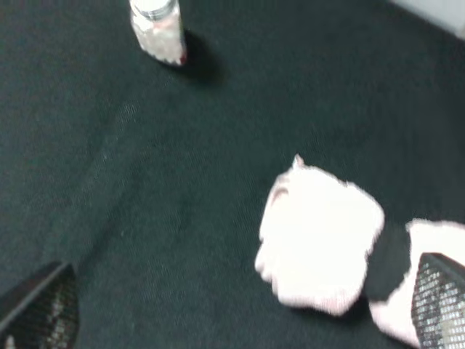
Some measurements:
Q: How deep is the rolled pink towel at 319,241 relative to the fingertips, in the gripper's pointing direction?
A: 0.16 m.
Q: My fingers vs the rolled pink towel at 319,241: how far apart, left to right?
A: Right 0.06 m.
